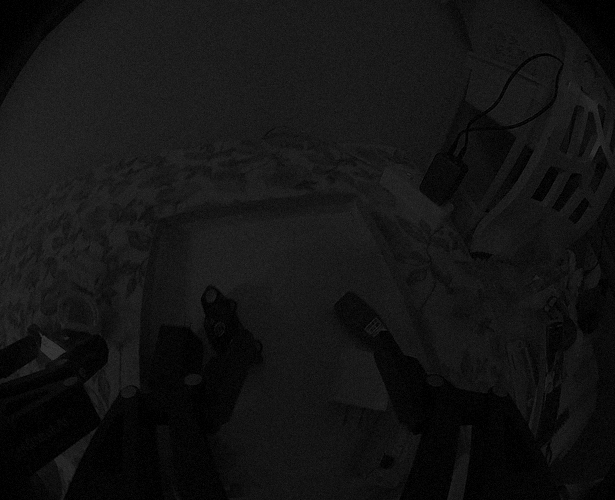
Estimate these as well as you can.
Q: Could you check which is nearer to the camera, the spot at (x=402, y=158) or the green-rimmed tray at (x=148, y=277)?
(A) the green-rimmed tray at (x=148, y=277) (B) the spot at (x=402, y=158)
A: A
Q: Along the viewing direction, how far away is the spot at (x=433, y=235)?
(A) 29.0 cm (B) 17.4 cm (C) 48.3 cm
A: A
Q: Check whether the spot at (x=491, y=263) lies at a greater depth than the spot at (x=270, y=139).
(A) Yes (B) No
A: B
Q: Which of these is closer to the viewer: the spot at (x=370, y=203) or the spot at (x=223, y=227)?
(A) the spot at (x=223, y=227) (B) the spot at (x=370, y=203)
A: A
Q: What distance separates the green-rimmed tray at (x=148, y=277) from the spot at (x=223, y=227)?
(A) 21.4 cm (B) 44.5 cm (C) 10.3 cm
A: C
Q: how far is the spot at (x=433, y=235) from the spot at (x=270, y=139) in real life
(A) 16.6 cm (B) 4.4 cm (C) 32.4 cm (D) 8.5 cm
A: C
